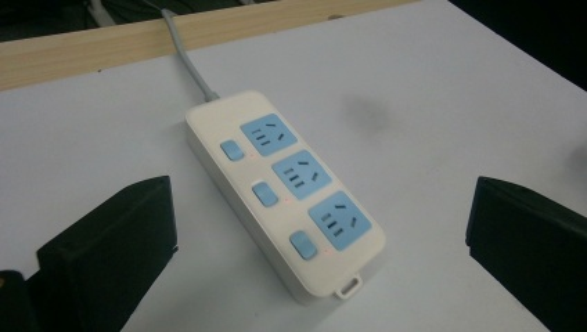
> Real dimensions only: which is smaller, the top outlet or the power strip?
top outlet
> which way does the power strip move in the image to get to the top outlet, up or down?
up
